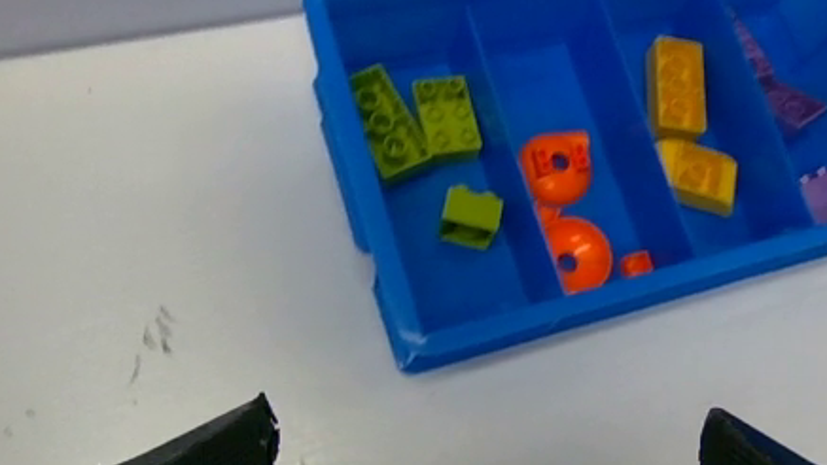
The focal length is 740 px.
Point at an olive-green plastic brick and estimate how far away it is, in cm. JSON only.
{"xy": [394, 135], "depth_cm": 42.3}
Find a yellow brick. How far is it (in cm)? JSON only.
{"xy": [676, 59], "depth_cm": 48.7}
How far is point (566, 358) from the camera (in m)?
0.445
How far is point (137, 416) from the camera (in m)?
0.382
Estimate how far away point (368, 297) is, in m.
0.425
